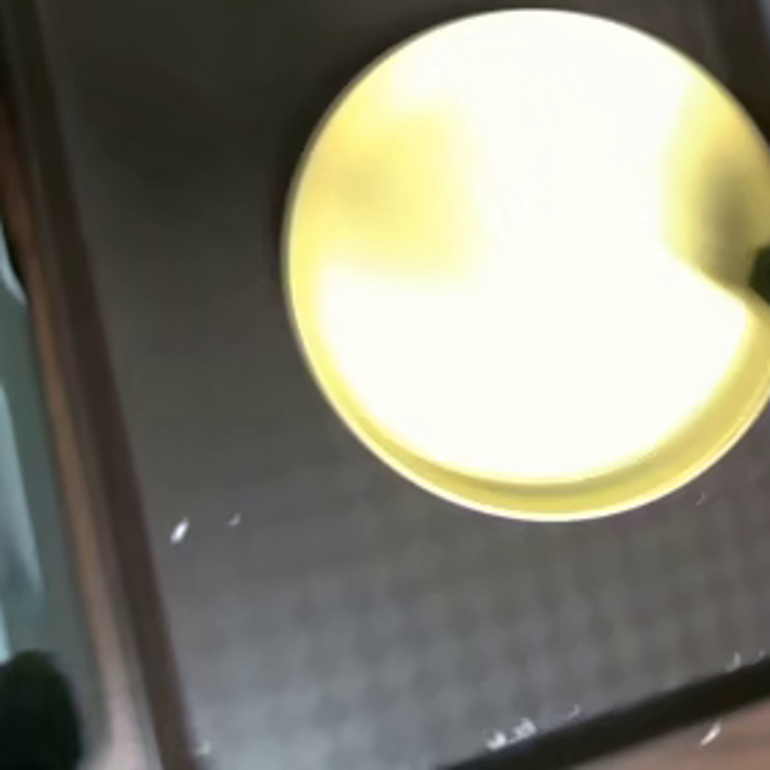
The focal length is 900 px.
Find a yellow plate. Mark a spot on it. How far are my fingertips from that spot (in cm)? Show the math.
Where the fingertips would meet: at (433, 701), depth ≈ 9.5 cm
Yellow plate: at (536, 200), depth ≈ 35.5 cm
Forward = object depth - fingertip depth = 35.5 - 9.5 = 26.0 cm
Right of the fingertips ≈ 3.8 cm
Down from the fingertips ≈ -10.7 cm
Straight-line distance = √(forward² + right² + down²) = √(26.0² + 3.8² + (-10.7)²) = 28.4 cm
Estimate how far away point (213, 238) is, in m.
0.322
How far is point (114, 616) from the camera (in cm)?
29.5
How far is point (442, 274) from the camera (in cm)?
34.2
